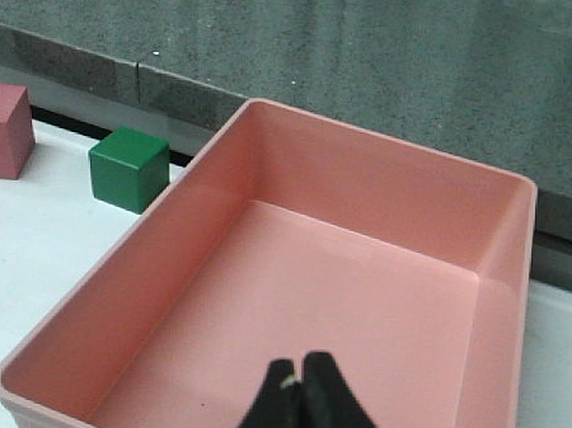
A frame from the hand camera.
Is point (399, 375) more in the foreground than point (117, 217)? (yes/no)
Yes
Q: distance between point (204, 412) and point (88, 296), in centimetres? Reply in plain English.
It's about 11cm.
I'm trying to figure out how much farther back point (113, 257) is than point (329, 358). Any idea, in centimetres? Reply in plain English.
Around 25cm deeper.
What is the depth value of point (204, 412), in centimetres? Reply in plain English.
It's roughly 39cm from the lens.
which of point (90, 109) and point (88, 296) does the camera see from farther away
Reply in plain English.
Probably point (90, 109).
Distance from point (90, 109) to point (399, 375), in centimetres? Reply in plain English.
~37cm
